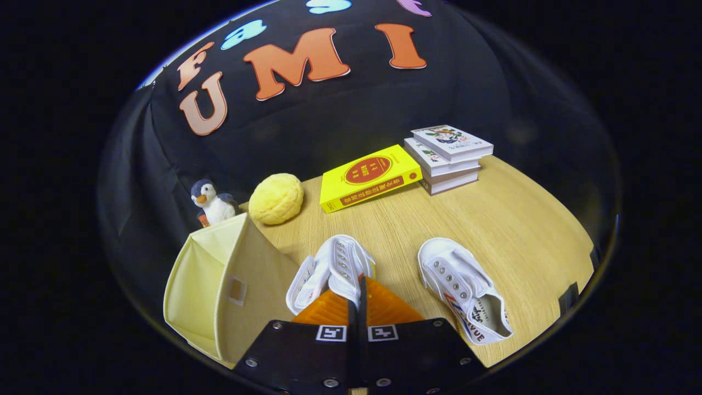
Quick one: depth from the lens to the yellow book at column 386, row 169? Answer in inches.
17.3 inches, roughly.

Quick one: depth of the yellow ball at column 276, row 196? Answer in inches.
16.4 inches, roughly.

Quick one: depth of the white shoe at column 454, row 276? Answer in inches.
6.7 inches, roughly.

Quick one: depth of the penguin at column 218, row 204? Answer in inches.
18.9 inches, roughly.

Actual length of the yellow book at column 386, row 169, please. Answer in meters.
Around 0.260 meters long.

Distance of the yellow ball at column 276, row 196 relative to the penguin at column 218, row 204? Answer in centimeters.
roughly 28.0 centimeters

